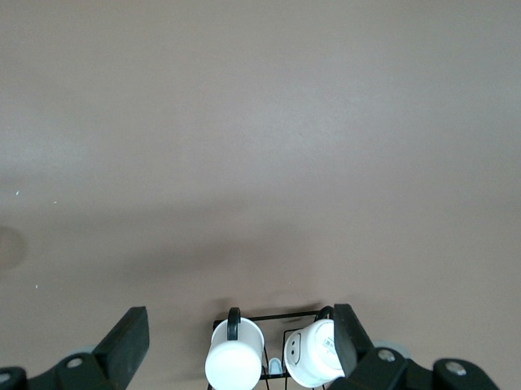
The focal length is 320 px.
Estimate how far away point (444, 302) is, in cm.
62.8
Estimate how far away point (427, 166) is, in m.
0.590
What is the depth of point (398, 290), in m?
0.623
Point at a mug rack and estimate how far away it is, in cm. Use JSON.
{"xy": [326, 313], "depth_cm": 56.7}
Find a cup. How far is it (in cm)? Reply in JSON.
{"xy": [234, 361], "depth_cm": 47.7}
